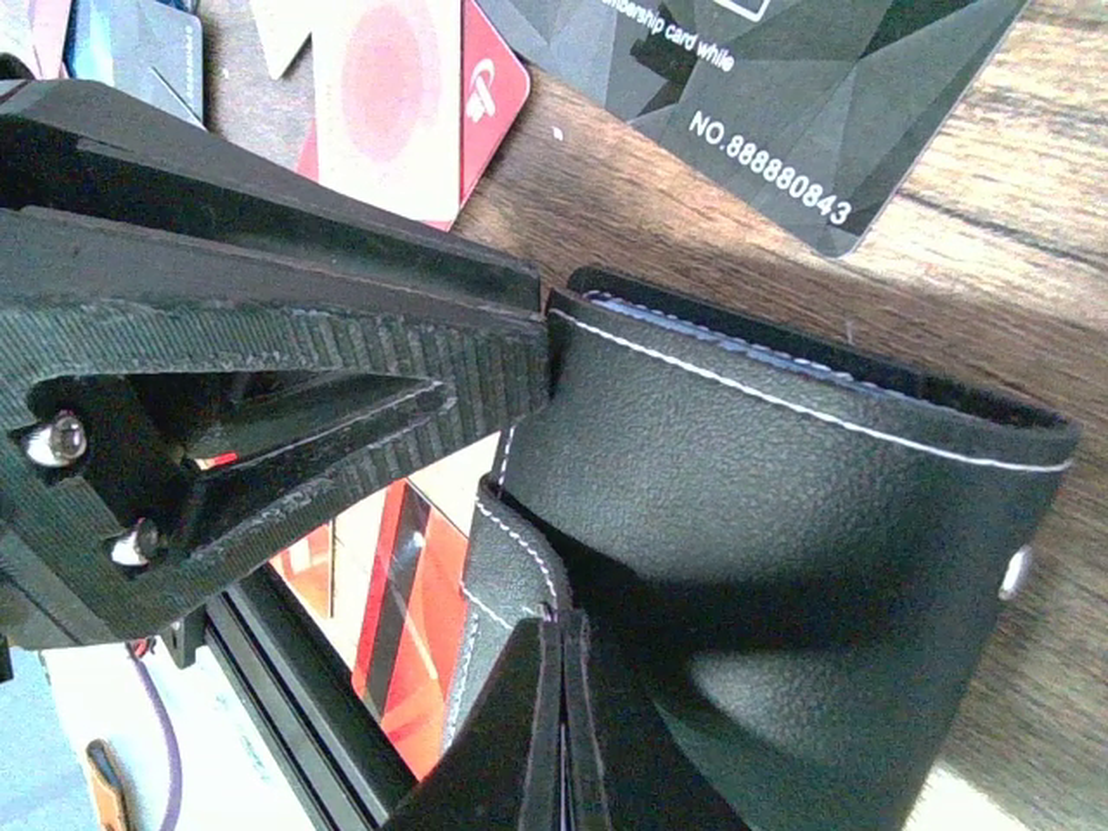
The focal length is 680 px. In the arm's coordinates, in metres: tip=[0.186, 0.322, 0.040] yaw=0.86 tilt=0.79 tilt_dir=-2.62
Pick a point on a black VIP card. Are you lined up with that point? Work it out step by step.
Black VIP card: pixel (805, 103)
Spot straight below the gripper: (676, 594)
Error right in the picture ≈ 0.019 m
Error up in the picture ≈ 0.074 m
Picture right, in the arm's axes = (cos(yaw), sin(yaw)) = (cos(0.86), sin(0.86)) = (0.652, 0.758)
Picture up, in the arm's axes = (-sin(yaw), cos(yaw)) = (-0.758, 0.652)
Move = error right × picture right + error up × picture up = 0.019 × (0.652, 0.758) + 0.074 × (-0.758, 0.652) = (-0.044, 0.063) m
Goal = tip + move = (0.186, 0.322) + (-0.044, 0.063) = (0.142, 0.385) m
Length of the move = √((-0.044)² + 0.063²) = 0.077 m
Lined up (within 0.02 m)? 0.077 ≥ 0.02, so no
